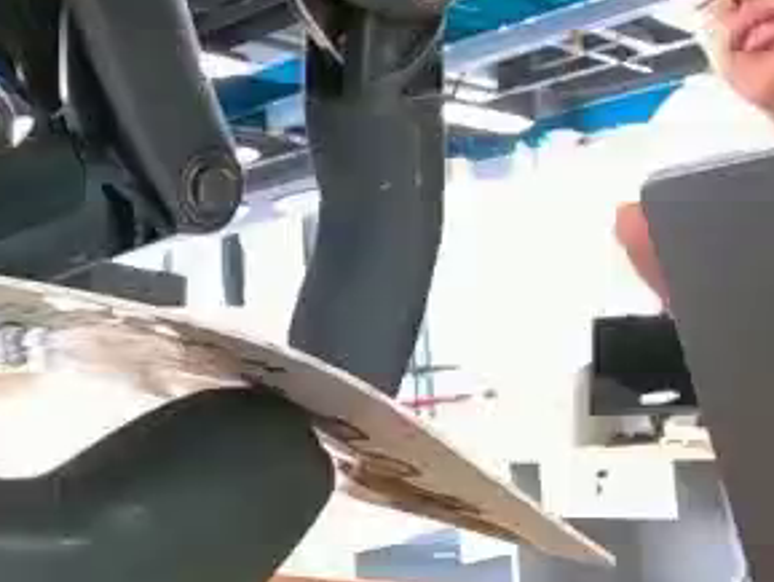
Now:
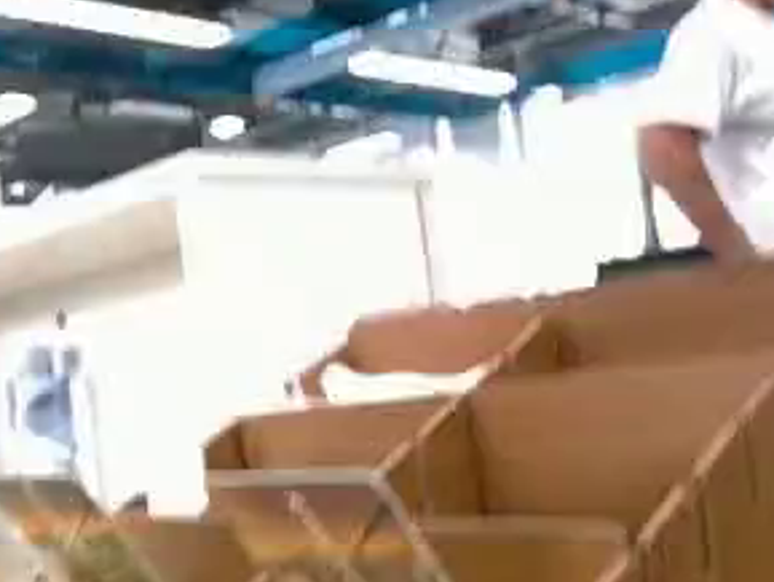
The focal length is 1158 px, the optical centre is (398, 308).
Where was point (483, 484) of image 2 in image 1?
out of view
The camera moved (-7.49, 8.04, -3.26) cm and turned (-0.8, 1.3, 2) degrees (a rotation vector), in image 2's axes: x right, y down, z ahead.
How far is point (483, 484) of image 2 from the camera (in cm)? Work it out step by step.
Match in image 1: out of view, so can't triangulate
Estimated depth ~ 33.3 cm
